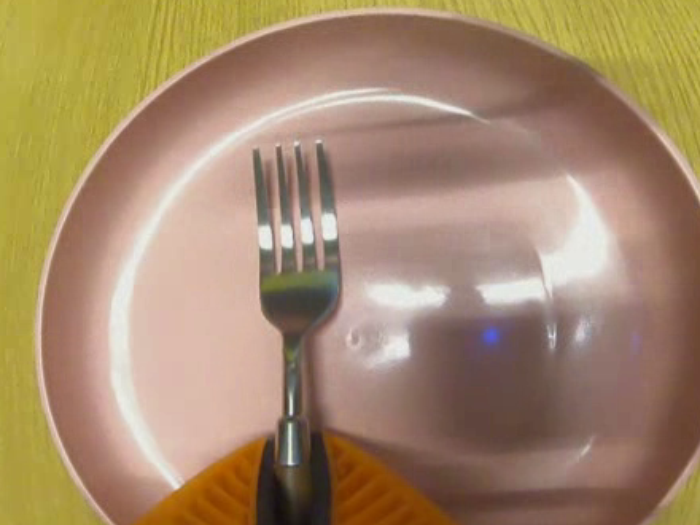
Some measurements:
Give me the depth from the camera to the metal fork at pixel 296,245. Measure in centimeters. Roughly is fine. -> 15
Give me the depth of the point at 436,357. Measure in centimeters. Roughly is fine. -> 14
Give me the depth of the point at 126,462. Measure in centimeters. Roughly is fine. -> 14
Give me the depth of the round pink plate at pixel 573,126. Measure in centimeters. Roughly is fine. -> 14
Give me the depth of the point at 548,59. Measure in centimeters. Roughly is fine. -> 13
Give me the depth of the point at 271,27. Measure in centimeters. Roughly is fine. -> 14
